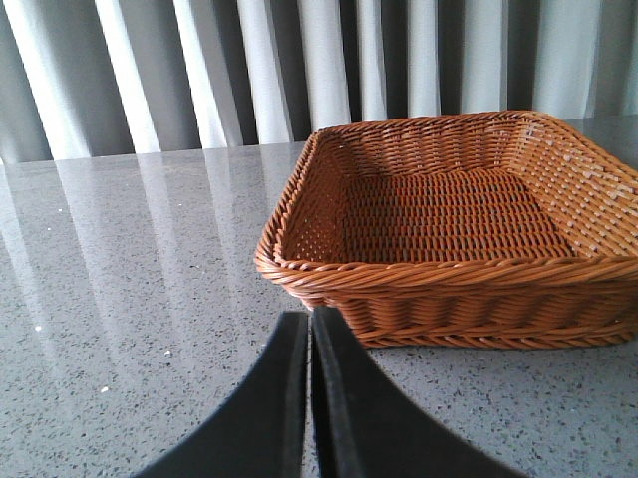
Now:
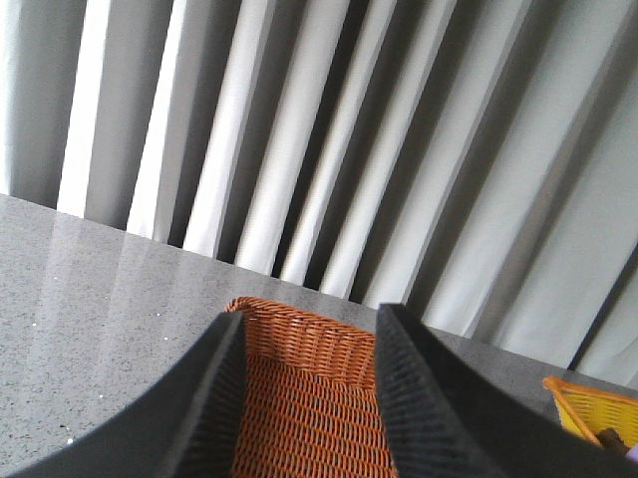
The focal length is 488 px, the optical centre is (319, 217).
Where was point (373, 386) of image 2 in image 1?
[495, 164]
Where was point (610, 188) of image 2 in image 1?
out of view
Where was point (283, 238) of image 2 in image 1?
[350, 87]
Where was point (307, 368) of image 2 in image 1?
[417, 172]
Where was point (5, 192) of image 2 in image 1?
[87, 156]
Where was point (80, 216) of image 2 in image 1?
[157, 151]
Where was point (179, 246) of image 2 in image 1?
[257, 145]
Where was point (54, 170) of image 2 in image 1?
[120, 121]
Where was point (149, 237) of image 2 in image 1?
[224, 145]
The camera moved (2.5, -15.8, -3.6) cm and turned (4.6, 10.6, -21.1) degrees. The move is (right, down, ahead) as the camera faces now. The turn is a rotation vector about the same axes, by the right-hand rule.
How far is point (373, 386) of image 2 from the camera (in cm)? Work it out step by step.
Same point in image 1: (495, 164)
Lens distortion: small
Without the rotation = (495, 164) rotated by (-4.6, -10.6, 21.1) degrees = (400, 252)
Parallax in y = 252 − 386 = -134 px
Pixels from centre = 252 − 217 = 35 px
Depth = (focal length × move down − pixels from centre × move ahead) ÷ parallax = (488 × (-15.8) − 35 × (-3.6)) ÷ (-134) = (-7710.4 − (-126)) ÷ (-134) = -7584.4 ÷ (-134) = 56.6 cm
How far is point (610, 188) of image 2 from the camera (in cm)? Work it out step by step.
Same point in image 1: out of view, so can't triangulate
Depth ≈ 70.7 cm
